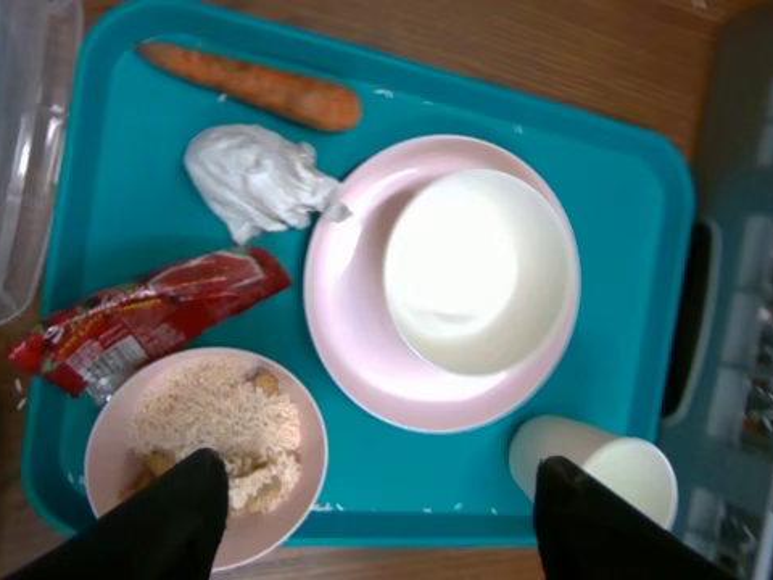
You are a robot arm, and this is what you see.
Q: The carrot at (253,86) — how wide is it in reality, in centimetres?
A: Just about 2.1cm.
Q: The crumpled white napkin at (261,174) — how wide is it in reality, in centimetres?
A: Just about 6.5cm.
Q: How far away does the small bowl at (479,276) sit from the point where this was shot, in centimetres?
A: The camera is 34.7cm from the small bowl at (479,276).
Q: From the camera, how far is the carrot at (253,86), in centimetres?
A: 28.9cm, roughly.
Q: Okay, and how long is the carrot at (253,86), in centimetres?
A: That's around 12.4cm.
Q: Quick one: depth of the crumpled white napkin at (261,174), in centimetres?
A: 27.0cm, roughly.
